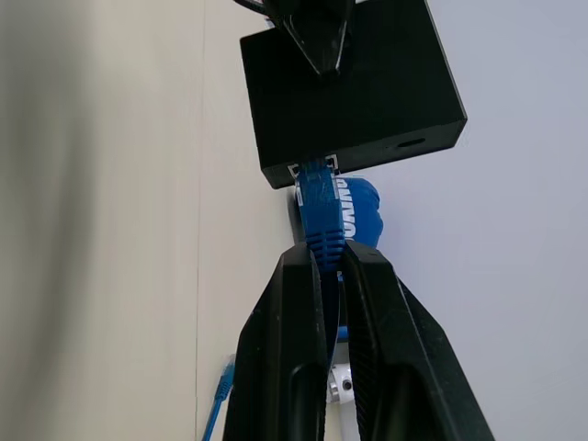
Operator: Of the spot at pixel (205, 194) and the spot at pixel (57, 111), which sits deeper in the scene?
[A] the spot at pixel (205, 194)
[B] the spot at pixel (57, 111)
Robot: A
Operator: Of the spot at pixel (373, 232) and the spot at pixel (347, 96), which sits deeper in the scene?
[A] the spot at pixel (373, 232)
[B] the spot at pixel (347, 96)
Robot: A
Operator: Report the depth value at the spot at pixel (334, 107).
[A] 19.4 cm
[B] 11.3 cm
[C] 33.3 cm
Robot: B
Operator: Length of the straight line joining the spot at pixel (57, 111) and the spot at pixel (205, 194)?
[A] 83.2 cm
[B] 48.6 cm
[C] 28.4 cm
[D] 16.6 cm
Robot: D
